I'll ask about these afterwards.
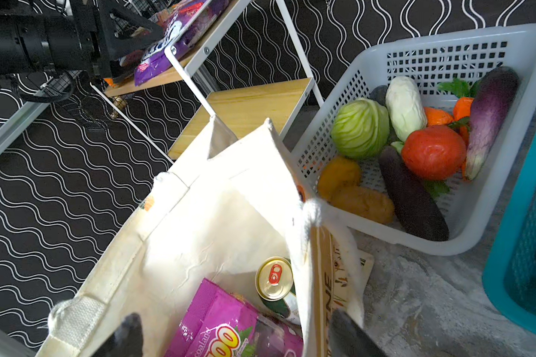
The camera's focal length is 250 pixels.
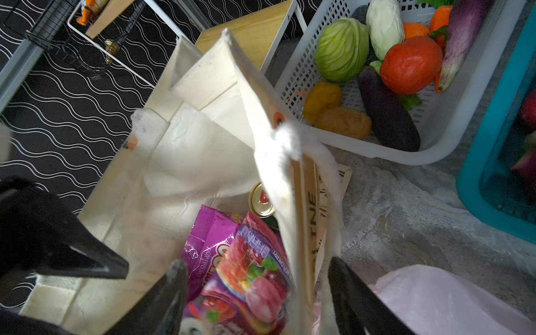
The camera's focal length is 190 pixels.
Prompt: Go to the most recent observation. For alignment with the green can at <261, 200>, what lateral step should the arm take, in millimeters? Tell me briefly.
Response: Approximately 7 millimetres to the right.

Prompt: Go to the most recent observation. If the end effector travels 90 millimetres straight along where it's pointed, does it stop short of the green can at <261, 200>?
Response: yes

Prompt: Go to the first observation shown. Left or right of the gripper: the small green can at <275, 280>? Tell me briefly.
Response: Right.

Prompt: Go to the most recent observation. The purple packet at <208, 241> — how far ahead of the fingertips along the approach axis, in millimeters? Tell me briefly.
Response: Estimated 125 millimetres.

